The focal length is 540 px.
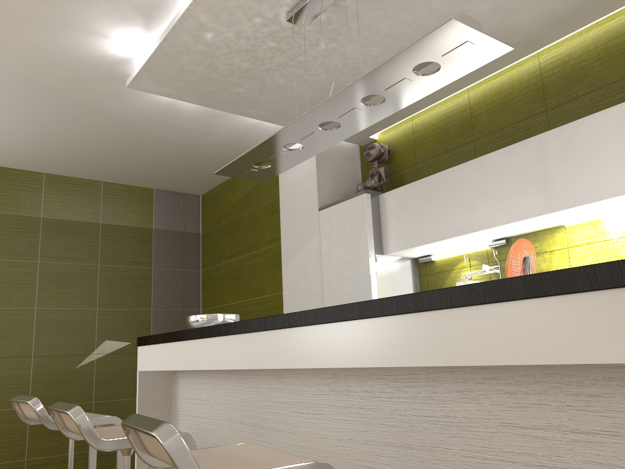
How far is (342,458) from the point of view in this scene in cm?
196

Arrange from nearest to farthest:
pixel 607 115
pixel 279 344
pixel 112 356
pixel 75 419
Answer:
1. pixel 75 419
2. pixel 279 344
3. pixel 607 115
4. pixel 112 356

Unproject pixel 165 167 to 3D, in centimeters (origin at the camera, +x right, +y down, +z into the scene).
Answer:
(-137, -63, 504)

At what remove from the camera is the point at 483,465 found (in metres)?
1.49

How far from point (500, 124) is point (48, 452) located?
4.44 meters

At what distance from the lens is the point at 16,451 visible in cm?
447

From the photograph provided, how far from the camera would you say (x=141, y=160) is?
4841mm

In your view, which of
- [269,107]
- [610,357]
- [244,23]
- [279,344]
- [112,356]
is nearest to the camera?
[610,357]

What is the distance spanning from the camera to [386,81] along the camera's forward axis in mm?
2063

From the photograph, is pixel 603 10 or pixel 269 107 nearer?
pixel 603 10

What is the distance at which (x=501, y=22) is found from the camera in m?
2.89

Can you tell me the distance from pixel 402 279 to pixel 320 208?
84cm

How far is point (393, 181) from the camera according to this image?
419 cm

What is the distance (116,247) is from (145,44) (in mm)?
2697

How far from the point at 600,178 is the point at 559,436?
1.65 meters

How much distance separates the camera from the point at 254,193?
499 centimetres

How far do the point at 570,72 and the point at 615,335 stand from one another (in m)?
2.51

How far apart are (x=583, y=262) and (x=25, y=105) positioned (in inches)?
146

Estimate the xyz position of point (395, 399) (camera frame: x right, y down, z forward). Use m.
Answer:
(0.27, 0.54, 1.78)

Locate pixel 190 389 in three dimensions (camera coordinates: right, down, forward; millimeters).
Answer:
(-692, 875, 3061)

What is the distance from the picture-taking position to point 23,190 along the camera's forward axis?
16.1 feet

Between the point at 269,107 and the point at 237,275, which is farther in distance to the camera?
the point at 237,275

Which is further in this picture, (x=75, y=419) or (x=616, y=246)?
(x=616, y=246)
